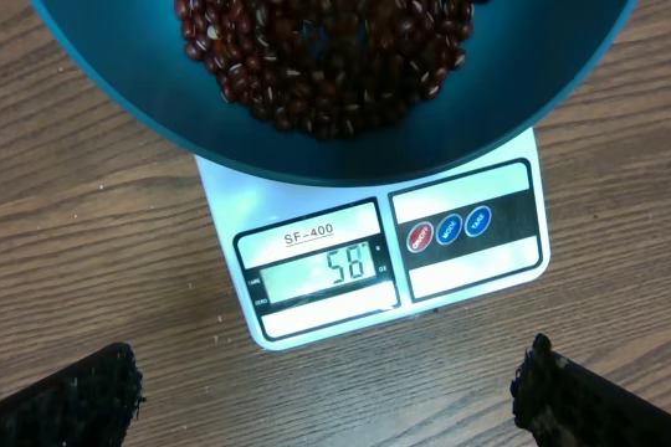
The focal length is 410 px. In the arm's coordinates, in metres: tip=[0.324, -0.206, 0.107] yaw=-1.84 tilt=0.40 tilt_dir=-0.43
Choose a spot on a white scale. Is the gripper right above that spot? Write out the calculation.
White scale: at (351, 258)
Where the gripper would land: (321, 283)
Error right in the picture ≈ 0.013 m
Error up in the picture ≈ 0.012 m
Picture right, in the arm's axes = (cos(yaw), sin(yaw)) = (cos(-1.84), sin(-1.84)) = (-0.266, -0.964)
Picture up, in the arm's axes = (-sin(yaw), cos(yaw)) = (0.964, -0.266)
Move = error right × picture right + error up × picture up = 0.013 × (-0.266, -0.964) + 0.012 × (0.964, -0.266) = (0.008, -0.016) m
Goal = tip + move = (0.324, -0.206) + (0.008, -0.016) = (0.332, -0.222) m
Distance to move = √(0.008² + (-0.016)²) = 0.018 m
Lined up (within 0.02 m)? 0.018 < 0.02, so yes
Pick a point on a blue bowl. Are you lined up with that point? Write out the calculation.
Blue bowl: at (536, 47)
Where the gripper would land: (321, 283)
Error right in the picture ≈ 0.066 m
Error up in the picture ≈ 0.089 m
Picture right, in the arm's axes = (cos(yaw), sin(yaw)) = (cos(-1.84), sin(-1.84)) = (-0.266, -0.964)
Picture up, in the arm's axes = (-sin(yaw), cos(yaw)) = (0.964, -0.266)
Move = error right × picture right + error up × picture up = 0.066 × (-0.266, -0.964) + 0.089 × (0.964, -0.266) = (0.068, -0.087) m
Goal = tip + move = (0.324, -0.206) + (0.068, -0.087) = (0.392, -0.293) m
Distance to move = √(0.068² + (-0.087)²) = 0.110 m
Lined up (within 0.02 m)? 0.110 ≥ 0.02, so no
